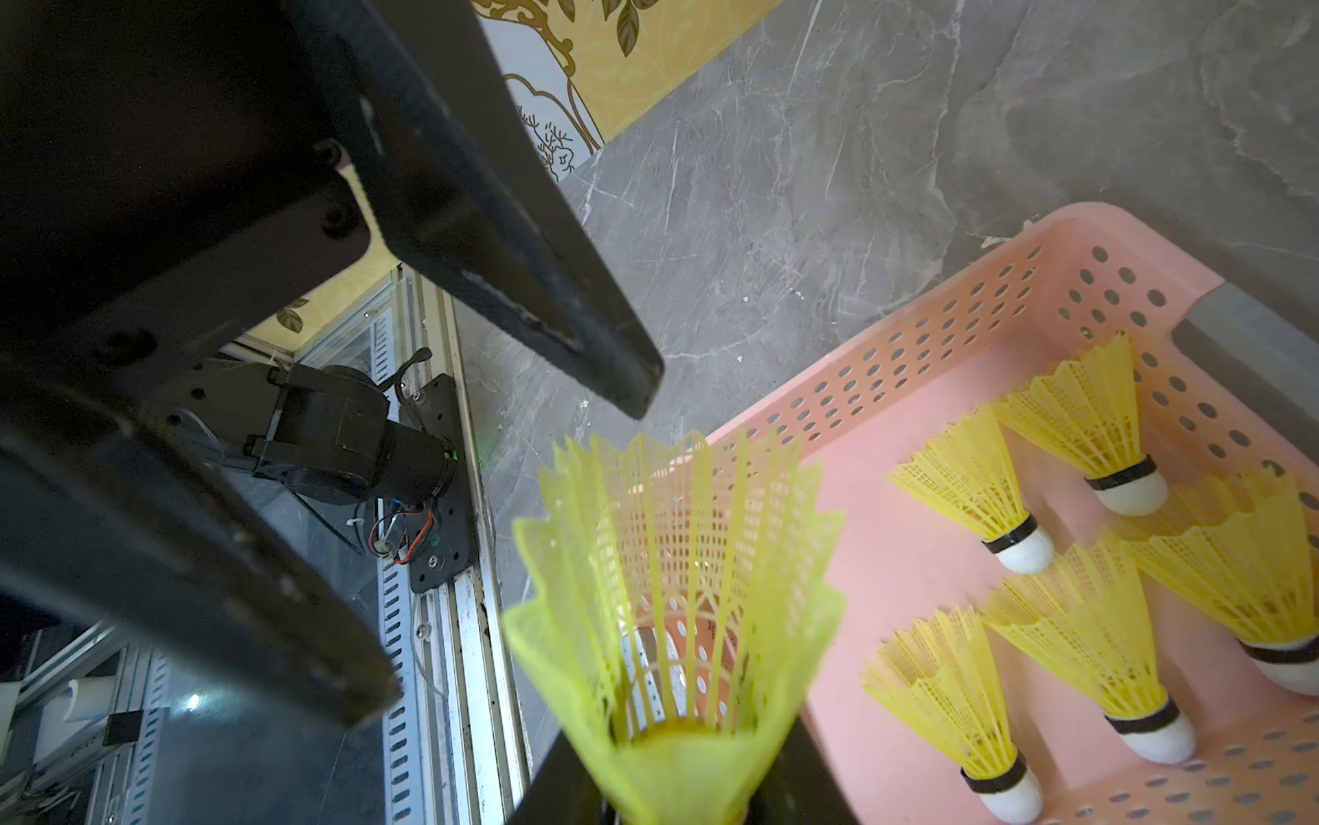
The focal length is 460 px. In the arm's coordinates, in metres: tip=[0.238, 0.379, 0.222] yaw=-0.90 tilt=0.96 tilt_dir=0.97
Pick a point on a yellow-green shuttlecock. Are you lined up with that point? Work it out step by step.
Yellow-green shuttlecock: pixel (1074, 614)
Spot straight below the gripper: (677, 680)
Offset right in the picture ≈ 0.117 m
Offset up in the picture ≈ 0.019 m
Picture right, in the arm's axes = (cos(yaw), sin(yaw)) = (cos(-0.90), sin(-0.90)) = (0.622, -0.783)
Picture up, in the arm's axes = (-sin(yaw), cos(yaw)) = (0.783, 0.622)
Move = offset right × picture right + offset up × picture up = 0.117 × (0.622, -0.783) + 0.019 × (0.783, 0.622) = (0.088, -0.080) m
Target = tip + move = (0.238, 0.379) + (0.088, -0.080) = (0.326, 0.299) m
Length of the move = √(0.088² + (-0.080)²) = 0.119 m
Lined up (within 0.02 m)? 0.119 ≥ 0.02, so no
